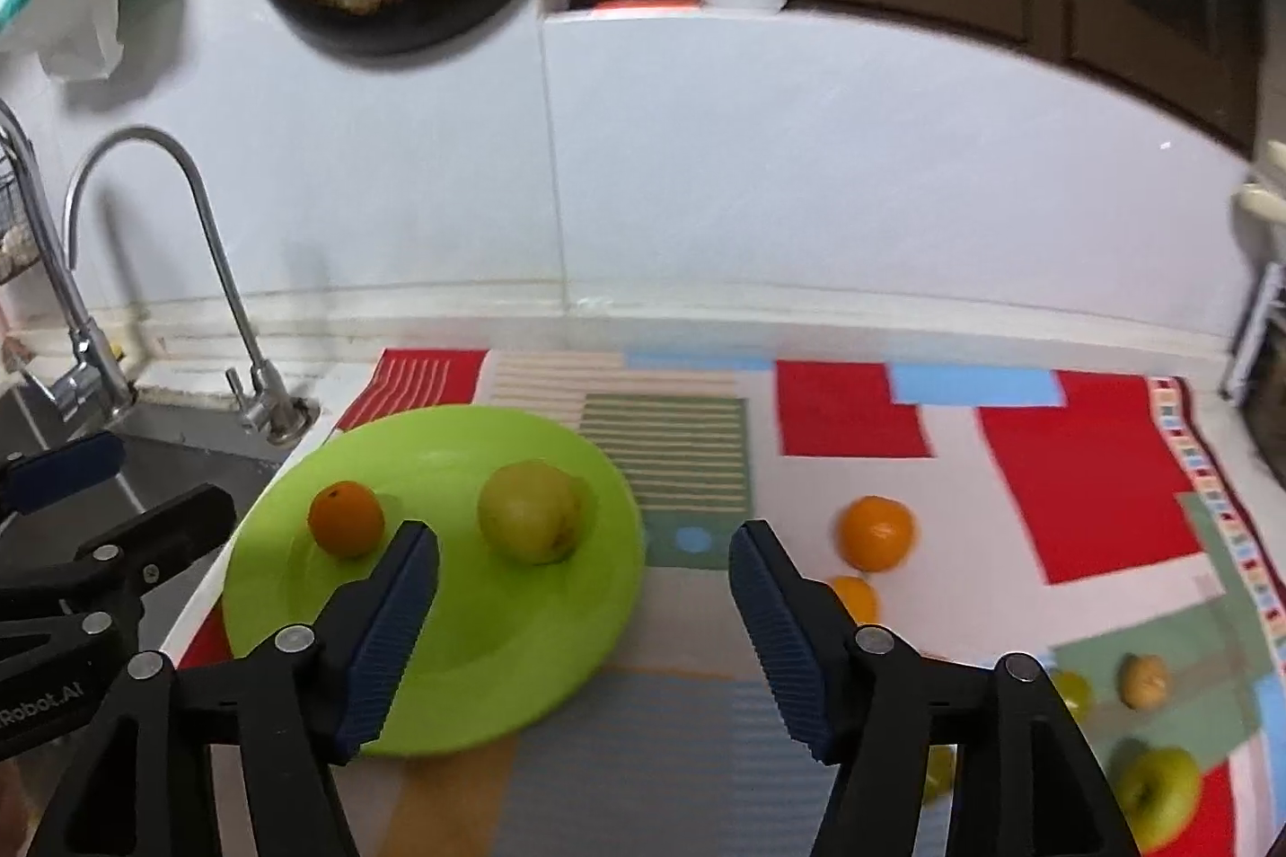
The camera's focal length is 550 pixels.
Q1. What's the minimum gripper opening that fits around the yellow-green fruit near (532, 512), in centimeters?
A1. 5.0 cm

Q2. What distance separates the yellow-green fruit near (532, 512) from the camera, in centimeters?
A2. 23.7 cm

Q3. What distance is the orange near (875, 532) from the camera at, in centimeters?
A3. 22.2 cm

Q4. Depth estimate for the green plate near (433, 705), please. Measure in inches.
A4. 7.4 in

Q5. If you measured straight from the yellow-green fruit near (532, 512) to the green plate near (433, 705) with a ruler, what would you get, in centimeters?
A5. 9.5 cm

